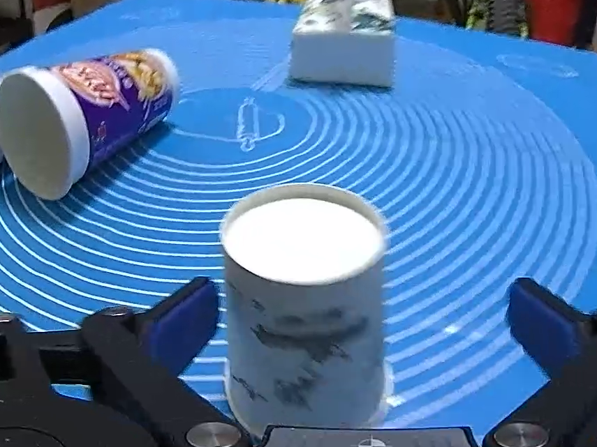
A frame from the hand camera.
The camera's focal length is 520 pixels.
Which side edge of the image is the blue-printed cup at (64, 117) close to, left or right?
left
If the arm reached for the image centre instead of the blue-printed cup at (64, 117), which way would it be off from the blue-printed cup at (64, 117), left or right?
right
